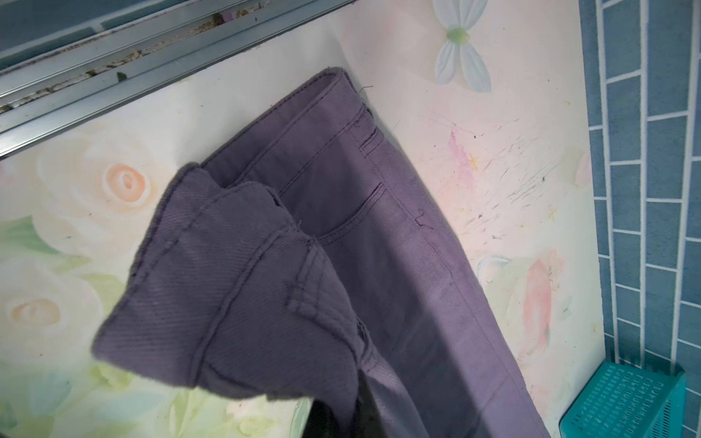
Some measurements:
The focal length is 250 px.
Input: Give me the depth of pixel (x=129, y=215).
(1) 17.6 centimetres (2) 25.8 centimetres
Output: (1) 17.6 centimetres
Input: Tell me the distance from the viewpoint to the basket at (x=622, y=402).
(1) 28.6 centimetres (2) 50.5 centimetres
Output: (2) 50.5 centimetres
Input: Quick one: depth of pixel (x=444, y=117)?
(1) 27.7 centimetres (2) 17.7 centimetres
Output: (1) 27.7 centimetres
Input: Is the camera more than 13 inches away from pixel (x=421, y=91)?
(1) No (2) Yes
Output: (1) No
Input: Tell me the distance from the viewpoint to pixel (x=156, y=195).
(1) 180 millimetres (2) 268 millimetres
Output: (1) 180 millimetres
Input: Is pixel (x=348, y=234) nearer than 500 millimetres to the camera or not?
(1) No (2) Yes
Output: (2) Yes
